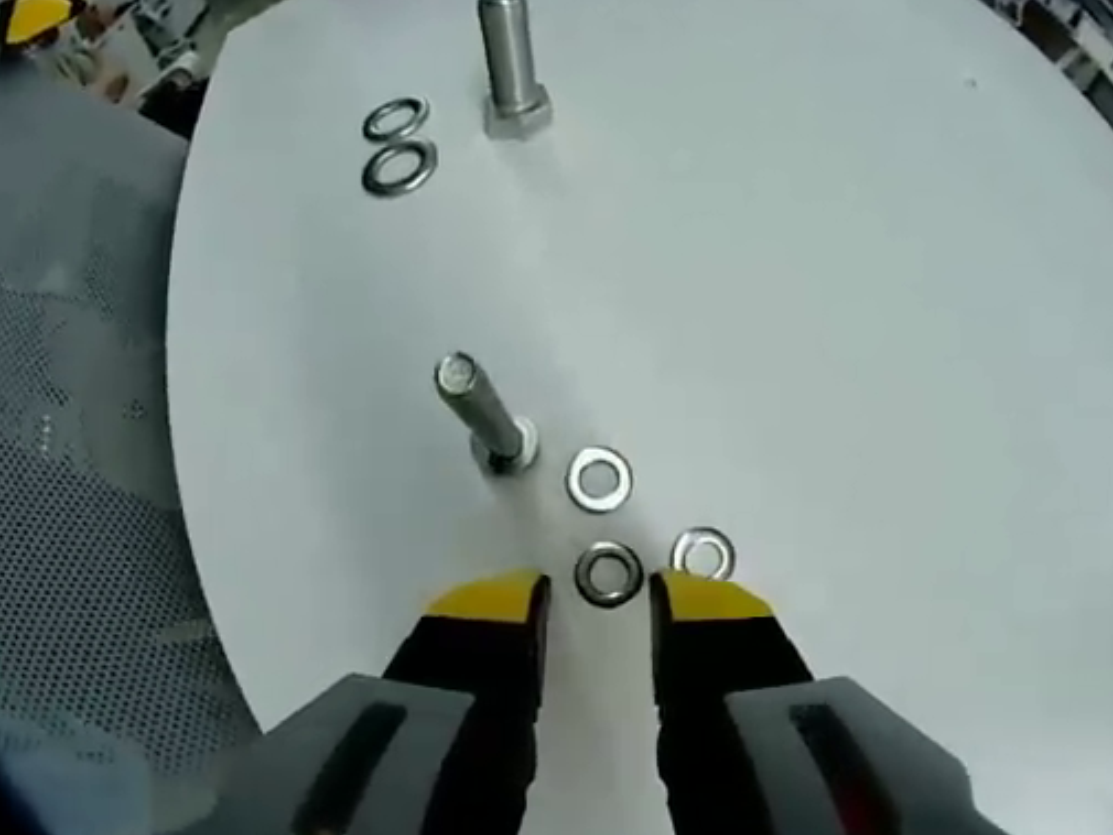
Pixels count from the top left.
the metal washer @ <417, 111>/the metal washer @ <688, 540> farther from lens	The metal washer @ <417, 111>
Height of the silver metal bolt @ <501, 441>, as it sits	6.2 cm
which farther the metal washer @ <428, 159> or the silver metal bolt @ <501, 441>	The metal washer
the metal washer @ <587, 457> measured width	1.8 cm
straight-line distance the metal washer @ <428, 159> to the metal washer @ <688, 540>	18.2 cm
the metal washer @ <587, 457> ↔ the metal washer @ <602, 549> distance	2.7 cm
